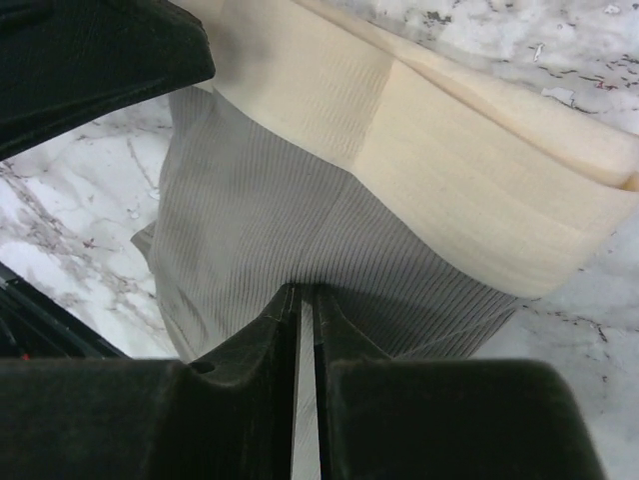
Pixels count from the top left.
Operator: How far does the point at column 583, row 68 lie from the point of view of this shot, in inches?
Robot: Approximately 3.7 inches.
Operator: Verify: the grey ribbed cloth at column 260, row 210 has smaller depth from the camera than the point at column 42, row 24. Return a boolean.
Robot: False
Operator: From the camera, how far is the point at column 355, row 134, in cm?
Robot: Approximately 12.2 centimeters.
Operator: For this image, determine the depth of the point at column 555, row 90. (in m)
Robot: Approximately 0.099 meters.
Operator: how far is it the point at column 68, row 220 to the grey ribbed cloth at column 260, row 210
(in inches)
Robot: Approximately 6.5 inches.
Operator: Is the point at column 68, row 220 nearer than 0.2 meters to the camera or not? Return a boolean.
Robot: False
